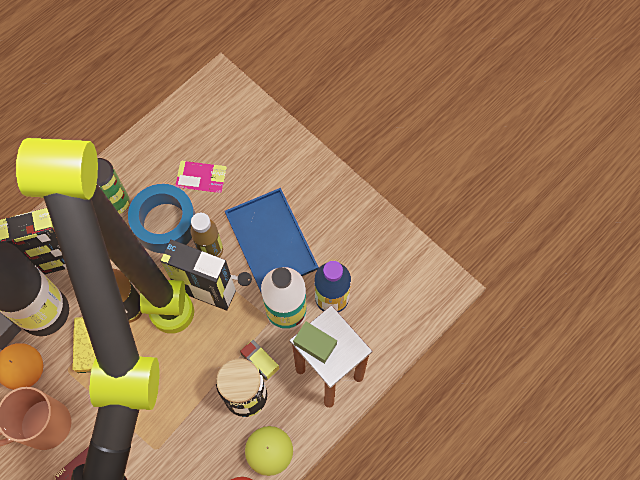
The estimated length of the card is 0.3 feet.
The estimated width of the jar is 0.2 feet.
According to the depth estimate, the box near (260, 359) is 4.6 feet from the camera.
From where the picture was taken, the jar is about 4.2 feet away.
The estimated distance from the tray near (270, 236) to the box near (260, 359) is 0.8 feet.
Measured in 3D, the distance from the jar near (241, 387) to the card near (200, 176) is 1.5 feet.
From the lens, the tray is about 4.9 feet away.
